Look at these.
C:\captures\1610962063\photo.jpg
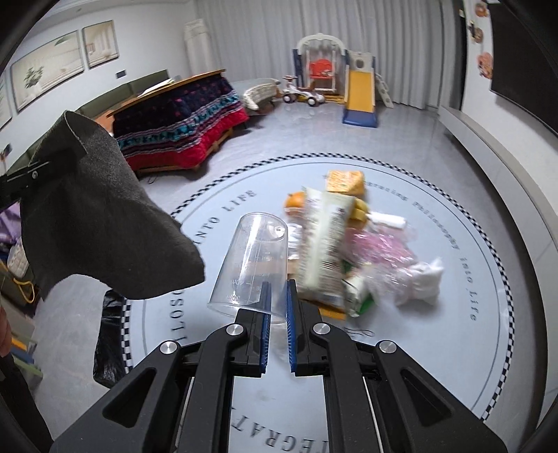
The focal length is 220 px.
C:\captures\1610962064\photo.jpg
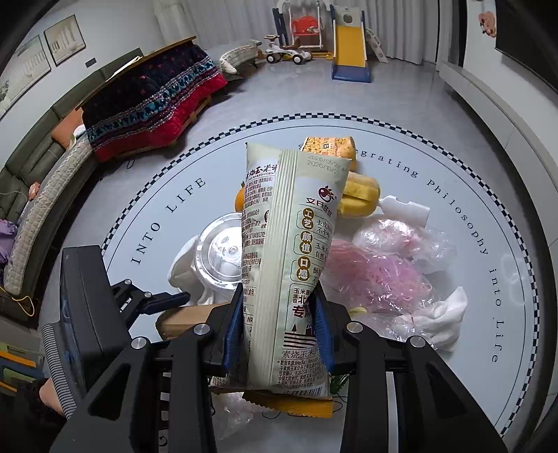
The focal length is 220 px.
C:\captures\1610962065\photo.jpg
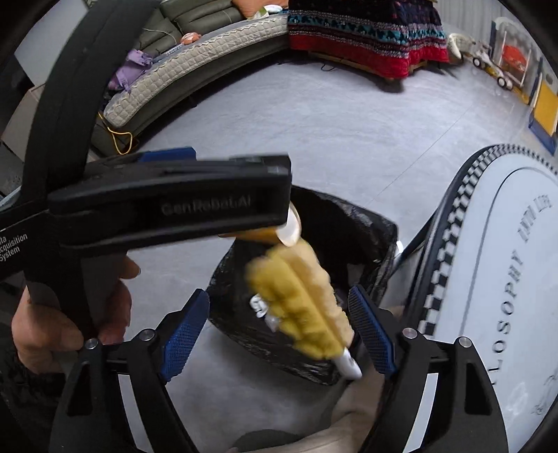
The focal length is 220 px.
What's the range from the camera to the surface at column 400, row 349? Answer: I'd say 6.7 centimetres.
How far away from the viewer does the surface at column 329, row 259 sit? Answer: Looks like 50.2 centimetres.
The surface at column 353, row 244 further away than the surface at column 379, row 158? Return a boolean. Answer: False
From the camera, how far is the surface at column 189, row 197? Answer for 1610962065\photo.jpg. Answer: Roughly 6.4 centimetres from the viewpoint.
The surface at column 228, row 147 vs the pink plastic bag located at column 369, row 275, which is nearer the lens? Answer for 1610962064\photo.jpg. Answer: It looks like the pink plastic bag located at column 369, row 275 is nearer.
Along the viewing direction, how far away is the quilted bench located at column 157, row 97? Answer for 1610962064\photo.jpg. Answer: Close to 89.2 centimetres.
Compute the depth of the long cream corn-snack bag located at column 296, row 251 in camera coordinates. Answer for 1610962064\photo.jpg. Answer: About 10.4 centimetres from the camera.
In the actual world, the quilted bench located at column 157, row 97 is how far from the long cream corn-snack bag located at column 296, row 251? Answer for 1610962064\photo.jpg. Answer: The distance is about 132.3 centimetres.
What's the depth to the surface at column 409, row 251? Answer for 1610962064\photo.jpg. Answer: The camera is 19.0 centimetres from the surface at column 409, row 251.
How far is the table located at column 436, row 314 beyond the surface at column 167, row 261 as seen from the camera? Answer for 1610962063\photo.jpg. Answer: It's 5.5 centimetres deeper.
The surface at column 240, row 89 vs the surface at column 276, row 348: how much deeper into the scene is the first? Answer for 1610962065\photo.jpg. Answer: Roughly 79.0 centimetres.
